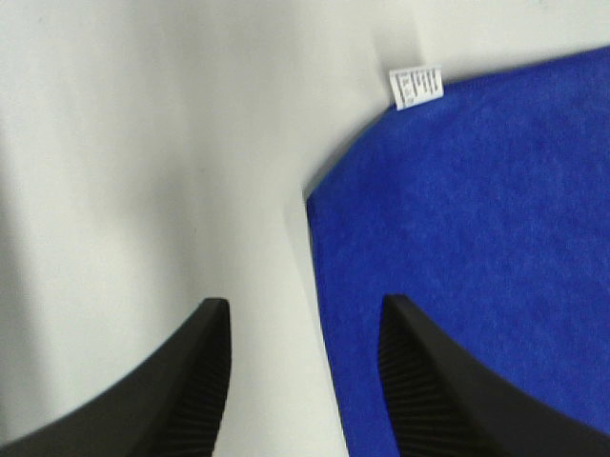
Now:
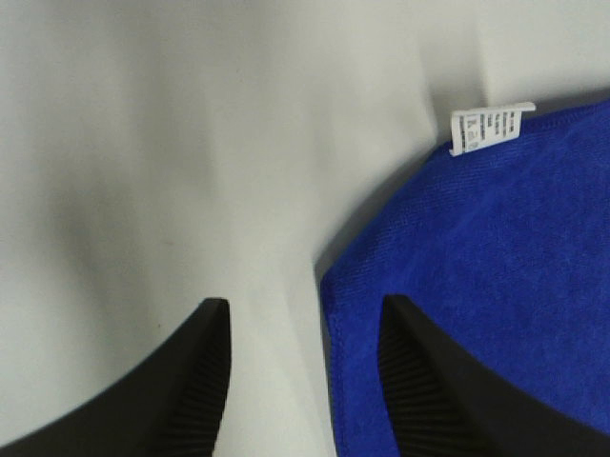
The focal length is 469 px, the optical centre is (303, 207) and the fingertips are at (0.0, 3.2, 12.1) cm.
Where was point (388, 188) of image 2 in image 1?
[354, 135]
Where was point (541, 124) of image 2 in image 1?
[461, 87]
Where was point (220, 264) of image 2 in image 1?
[237, 185]
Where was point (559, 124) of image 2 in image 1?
[474, 87]
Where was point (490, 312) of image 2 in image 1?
[439, 236]
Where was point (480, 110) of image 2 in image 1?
[409, 69]
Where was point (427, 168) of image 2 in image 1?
[381, 121]
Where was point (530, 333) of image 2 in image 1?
[473, 256]
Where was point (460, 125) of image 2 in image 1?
[397, 83]
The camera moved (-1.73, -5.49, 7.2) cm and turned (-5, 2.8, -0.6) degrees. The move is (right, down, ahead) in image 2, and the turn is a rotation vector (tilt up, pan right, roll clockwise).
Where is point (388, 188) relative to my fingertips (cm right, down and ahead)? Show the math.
In image 1: (354, 135)
Lens distortion: small
Corrected for the turn = (354, 135) rotated by (5, -2.8, 0.6) degrees = (333, 93)
Disparity in y = 93 - 188 = -95 px
Pixels from centre = 93 - 207 = -114 px
Depth = (focal length * move down - pixels from centre * move ahead) / disparity = (469 * (-5.49) - (-114) * 7.2) / (-95) = (-2574.81 - (-820.8)) / (-95) = -1754.01 / (-95) = 18.5 cm
Right of the camera = (x - centre x) * depth / focal length = (388 - 303) * 18.5 / 469 = 3.4 cm
Down from the camera = (y - centre y) * depth / focal length = (188 - 207) * 18.5 / 469 = -0.7 cm
From the fingertips = (right, down, depth) - fingertips = (3.4, -0.7, 18.5) - (0.0, 3.2, 12.1) = (3.4, -3.9, 6.4) cm
Is that point where the fingertips would close? no
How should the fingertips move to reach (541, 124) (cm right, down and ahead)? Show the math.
In image 1: (461, 87)
Lens distortion: small
Corrected for the turn = (461, 87) rotated by (5, -2.8, 0.6) degrees = (441, 46)
Disparity in x = 441 - 541 = -100 px
Pixels from centre = 441 - 303 = 138 px
Depth = (focal length * move right - pixels from centre * move ahead) / disparity = (469 * (-1.73) - 138 * 7.2) / (-100) = (-811.37 - 993.6) / (-100) = -1804.97 / (-100) = 18.0 cm
Right of the camera = (x - centre x) * depth / focal length = (541 - 303) * 18.0 / 469 = 9.1 cm
Down from the camera = (y - centre y) * depth / focal length = (124 - 207) * 18.0 / 469 = -3.2 cm
From the fingertips = (right, down, depth) - fingertips = (9.1, -3.2, 18.0) - (0.0, 3.2, 12.1) = (9.1, -6.4, 5.9) cm
Is that point where the fingertips would close? no
